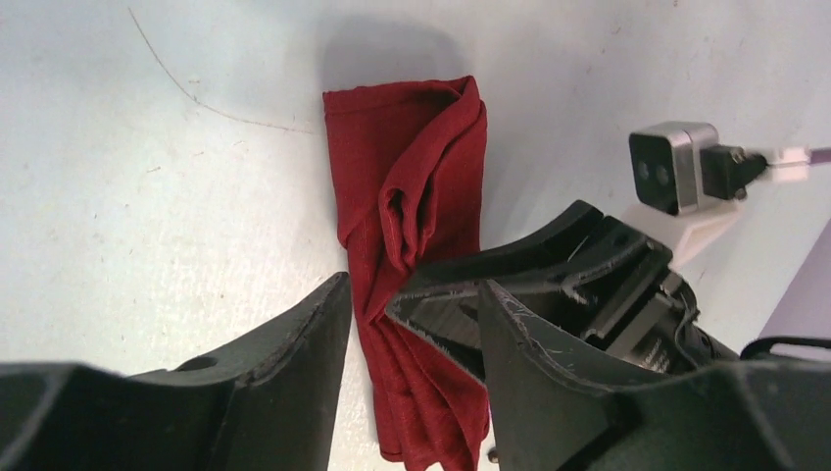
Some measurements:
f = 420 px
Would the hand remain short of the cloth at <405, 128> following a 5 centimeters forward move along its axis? yes
